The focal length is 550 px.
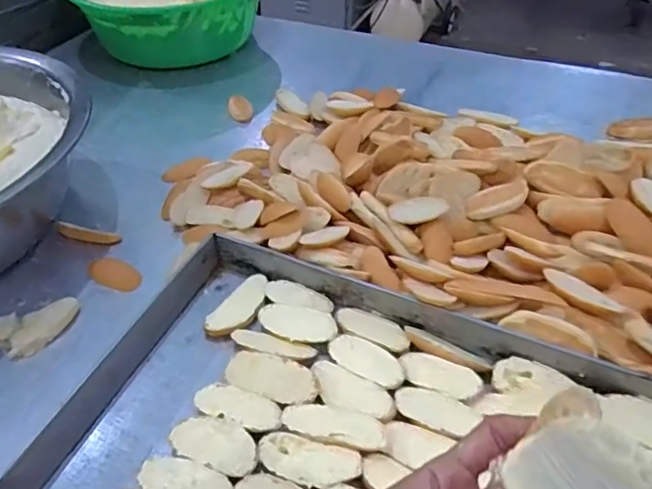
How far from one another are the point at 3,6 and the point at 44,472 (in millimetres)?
886

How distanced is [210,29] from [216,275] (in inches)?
21.95

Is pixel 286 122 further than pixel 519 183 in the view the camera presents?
Yes

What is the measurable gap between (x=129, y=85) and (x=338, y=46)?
1.379 feet

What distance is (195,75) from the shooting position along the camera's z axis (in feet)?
3.395

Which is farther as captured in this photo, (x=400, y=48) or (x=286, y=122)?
(x=400, y=48)

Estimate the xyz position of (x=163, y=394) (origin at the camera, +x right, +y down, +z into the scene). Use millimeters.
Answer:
(-167, 154, 567)

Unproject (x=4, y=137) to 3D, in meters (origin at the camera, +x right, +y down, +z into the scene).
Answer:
(-0.401, -0.134, 0.657)

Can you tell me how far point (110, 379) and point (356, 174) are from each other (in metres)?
0.390

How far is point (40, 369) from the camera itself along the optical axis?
1.912 feet

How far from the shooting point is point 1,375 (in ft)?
1.868

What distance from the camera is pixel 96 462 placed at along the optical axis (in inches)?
19.98

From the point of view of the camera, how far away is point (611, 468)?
0.229m

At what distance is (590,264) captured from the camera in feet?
2.081

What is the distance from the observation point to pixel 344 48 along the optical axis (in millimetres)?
1095

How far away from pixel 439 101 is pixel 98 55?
0.657 meters

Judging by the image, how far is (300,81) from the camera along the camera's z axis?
1.024 metres

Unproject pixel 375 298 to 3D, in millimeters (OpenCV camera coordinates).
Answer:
(54, 59, 621)

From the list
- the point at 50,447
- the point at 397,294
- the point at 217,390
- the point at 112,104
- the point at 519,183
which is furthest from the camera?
the point at 112,104

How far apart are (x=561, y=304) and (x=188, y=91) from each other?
2.355ft

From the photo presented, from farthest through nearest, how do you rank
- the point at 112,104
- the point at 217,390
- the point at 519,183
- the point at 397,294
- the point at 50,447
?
the point at 112,104, the point at 519,183, the point at 397,294, the point at 217,390, the point at 50,447

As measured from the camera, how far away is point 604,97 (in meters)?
0.983

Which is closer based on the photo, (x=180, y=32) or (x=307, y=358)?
(x=307, y=358)
